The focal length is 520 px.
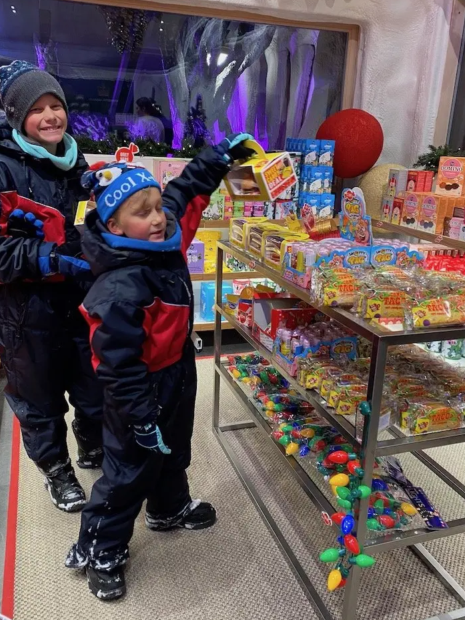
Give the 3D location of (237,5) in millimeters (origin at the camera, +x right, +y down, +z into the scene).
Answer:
(33, -2136, 3649)

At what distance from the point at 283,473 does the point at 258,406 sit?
1.47 ft

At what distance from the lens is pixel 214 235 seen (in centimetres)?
403

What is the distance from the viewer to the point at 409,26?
393 cm

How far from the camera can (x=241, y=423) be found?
9.78ft

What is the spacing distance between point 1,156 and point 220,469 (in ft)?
5.60

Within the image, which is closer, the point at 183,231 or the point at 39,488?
the point at 183,231

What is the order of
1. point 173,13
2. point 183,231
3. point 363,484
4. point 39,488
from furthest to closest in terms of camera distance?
point 173,13 → point 39,488 → point 183,231 → point 363,484

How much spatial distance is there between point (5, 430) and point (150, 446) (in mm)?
1634

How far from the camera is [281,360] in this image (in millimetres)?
2028

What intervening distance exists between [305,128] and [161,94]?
1261 mm

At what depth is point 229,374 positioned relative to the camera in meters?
2.63

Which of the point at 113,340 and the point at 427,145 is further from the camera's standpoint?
the point at 427,145

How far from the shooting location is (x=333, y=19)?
3.91 metres

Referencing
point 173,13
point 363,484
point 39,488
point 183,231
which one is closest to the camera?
point 363,484

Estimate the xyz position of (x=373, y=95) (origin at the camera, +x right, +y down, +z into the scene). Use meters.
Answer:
(1.11, -1.70, 4.10)

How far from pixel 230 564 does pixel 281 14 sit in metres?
3.64

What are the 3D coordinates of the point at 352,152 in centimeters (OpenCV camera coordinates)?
(87, -114, 374)

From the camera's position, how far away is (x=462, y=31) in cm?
386

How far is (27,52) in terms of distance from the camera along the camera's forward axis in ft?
12.1

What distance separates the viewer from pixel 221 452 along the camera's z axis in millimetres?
2735

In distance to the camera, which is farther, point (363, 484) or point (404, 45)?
point (404, 45)

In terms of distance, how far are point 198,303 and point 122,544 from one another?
7.81ft
